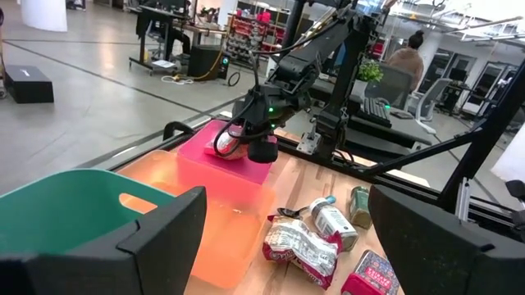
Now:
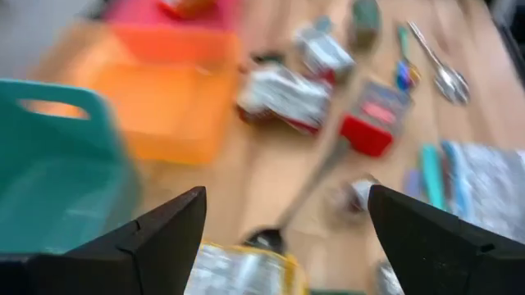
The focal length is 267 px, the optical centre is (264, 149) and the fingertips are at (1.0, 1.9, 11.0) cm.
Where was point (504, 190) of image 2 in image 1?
out of view
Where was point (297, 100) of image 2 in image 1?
[313, 252]
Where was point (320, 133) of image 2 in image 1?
[329, 286]
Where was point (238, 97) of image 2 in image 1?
[265, 236]
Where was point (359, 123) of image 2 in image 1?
[362, 281]
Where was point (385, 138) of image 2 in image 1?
out of view
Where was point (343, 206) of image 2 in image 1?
out of view
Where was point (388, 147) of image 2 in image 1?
out of view
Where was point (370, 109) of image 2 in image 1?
[370, 272]
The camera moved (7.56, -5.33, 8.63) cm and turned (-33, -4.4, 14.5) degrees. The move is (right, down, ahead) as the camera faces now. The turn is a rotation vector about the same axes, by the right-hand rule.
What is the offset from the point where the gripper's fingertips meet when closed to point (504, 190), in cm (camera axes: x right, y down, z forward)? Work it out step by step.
Same point in image 1: out of view, so can't triangulate
Estimated depth ≈ 25.5 cm
Right of the camera ≈ 23.3 cm
Down from the camera ≈ 3.9 cm
From the fingertips = (right, down, depth) - fingertips = (23.3, 3.9, 25.5) - (1.0, 1.9, 11.0) = (22.3, 2.0, 14.5) cm
Between the fingers? no
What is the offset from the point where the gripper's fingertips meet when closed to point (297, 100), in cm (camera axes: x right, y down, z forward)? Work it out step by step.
Same point in image 1: (313, 252)
Lens distortion: small
Corrected for the turn = (313, 252) rotated by (33, 4.4, -14.5) degrees = (337, 77)
Parallax in x = 337 - 297 = 40 px
Pixels from centre = 337 - 264 = 73 px
Depth = (focal length · move right - pixels from centre · move ahead) / parallax = (267 · 7.56 - 73 · 8.63) / 40 = (2018.52 - 629.99) / 40 = 1388.53 / 40 = 34.7 cm
Right of the camera = (x - centre x) · depth / focal length = (297 - 264) · 34.7 / 267 = 4.3 cm
Down from the camera = (y - centre y) · depth / focal length = (100 - 149) · 34.7 / 267 = -6.4 cm
From the fingertips = (right, down, depth) - fingertips = (4.3, -6.4, 34.7) - (1.0, 1.9, 11.0) = (3.3, -8.3, 23.7) cm
Between the fingers? no
